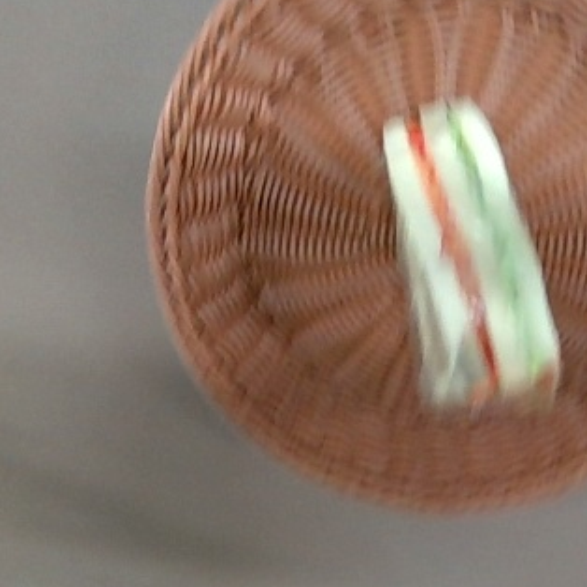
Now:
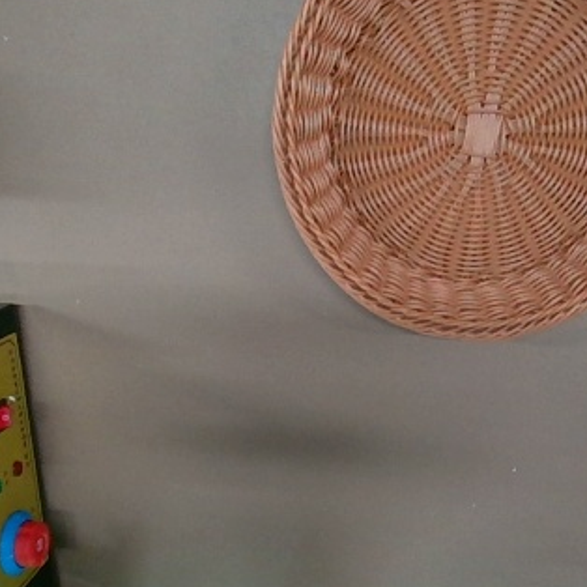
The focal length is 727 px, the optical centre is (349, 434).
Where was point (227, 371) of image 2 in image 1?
[93, 468]
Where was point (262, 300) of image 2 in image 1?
[141, 393]
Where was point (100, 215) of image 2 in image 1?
out of view
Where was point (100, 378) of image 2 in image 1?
out of view
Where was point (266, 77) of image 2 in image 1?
[158, 110]
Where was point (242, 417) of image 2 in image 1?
[110, 523]
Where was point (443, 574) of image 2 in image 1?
out of view
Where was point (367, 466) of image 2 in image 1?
out of view
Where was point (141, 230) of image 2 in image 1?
out of view
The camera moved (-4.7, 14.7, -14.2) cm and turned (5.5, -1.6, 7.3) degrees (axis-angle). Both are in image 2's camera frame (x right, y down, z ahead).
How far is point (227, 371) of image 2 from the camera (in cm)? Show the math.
Match in image 1: (93, 468)
Lens distortion: small
Corrected for the turn = (93, 468) rotated by (-5.5, 1.6, -7.3) degrees = (124, 569)
Parallax in y = 569 - 371 = 198 px
Pixels from centre = 569 - 434 = 135 px
Depth = (focal length * move down - pixels from centre * move ahead) / parallax = (727 * 14.7 - 135 * (-14.2)) / 198 = (10686.9 - (-1917)) / 198 = 12603.9 / 198 = 63.7 cm
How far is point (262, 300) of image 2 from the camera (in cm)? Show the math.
Match in image 1: (141, 393)
Lens distortion: small
Corrected for the turn = (141, 393) rotated by (-5.5, 1.6, -7.3) degrees = (164, 488)
Parallax in y = 488 - 300 = 188 px
Pixels from centre = 488 - 434 = 54 px
Depth = (focal length * move down - pixels from centre * move ahead) / parallax = (727 * 14.7 - 54 * (-14.2)) / 188 = (10686.9 - (-766.8)) / 188 = 11453.7 / 188 = 60.9 cm
